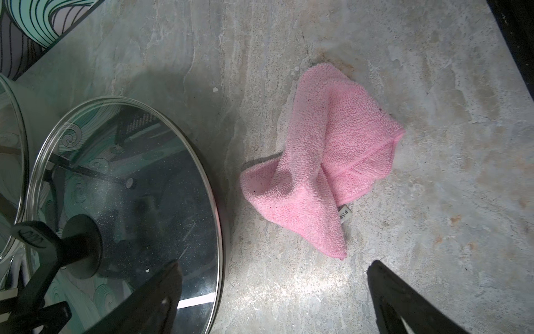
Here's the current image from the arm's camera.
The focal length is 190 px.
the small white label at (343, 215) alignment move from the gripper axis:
0.08 m right and 0.06 m down
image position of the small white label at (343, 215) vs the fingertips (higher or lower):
higher
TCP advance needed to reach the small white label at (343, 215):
0.11 m
